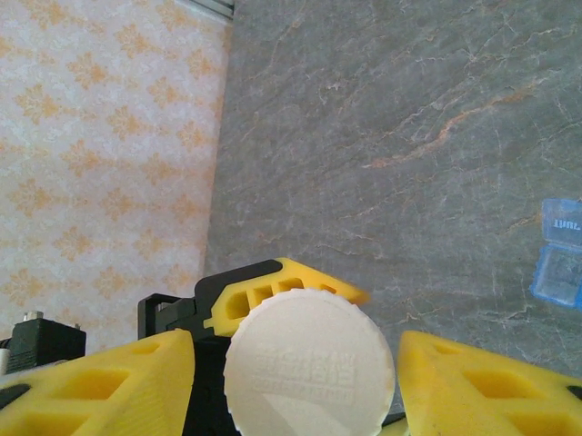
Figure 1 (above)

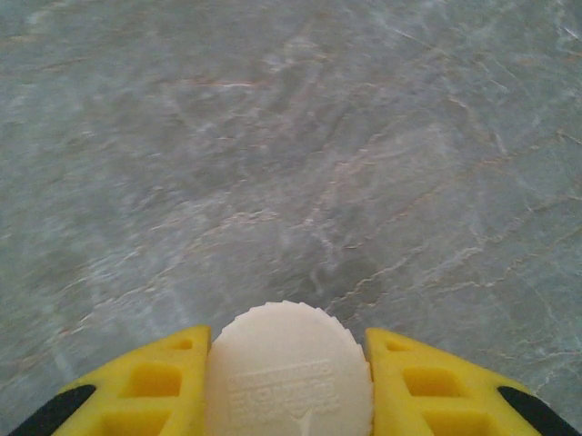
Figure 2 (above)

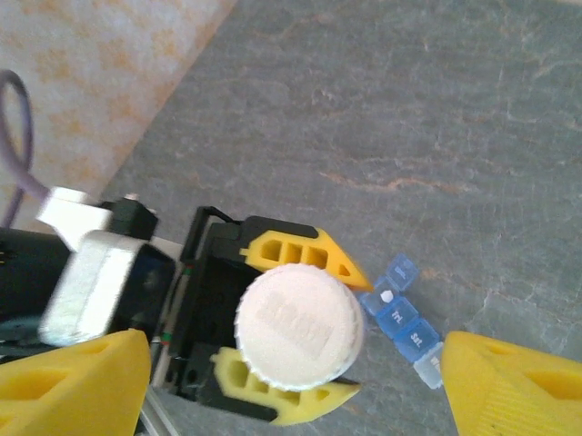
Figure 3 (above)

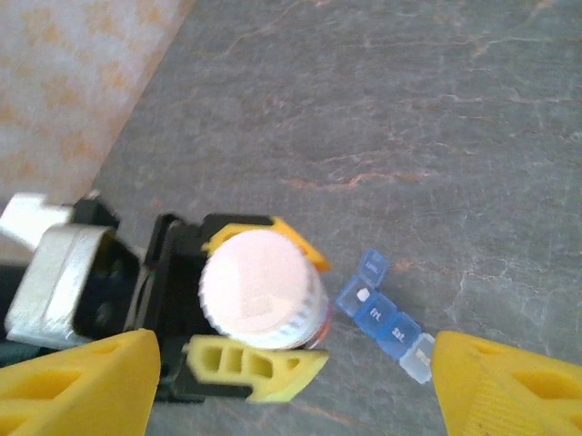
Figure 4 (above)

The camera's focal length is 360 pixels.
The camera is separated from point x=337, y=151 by 17.4 inches.
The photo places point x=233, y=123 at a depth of 20.8 inches.
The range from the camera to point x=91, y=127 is 25.5 inches.
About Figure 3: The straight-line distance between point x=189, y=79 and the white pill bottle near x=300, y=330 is 24.7 inches.
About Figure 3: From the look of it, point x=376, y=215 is 16.9 inches from the camera.
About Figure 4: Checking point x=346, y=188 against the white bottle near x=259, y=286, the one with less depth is the white bottle near x=259, y=286.
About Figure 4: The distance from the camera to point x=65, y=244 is 5.2 inches.
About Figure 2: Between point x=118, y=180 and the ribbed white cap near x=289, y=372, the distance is 5.7 inches.
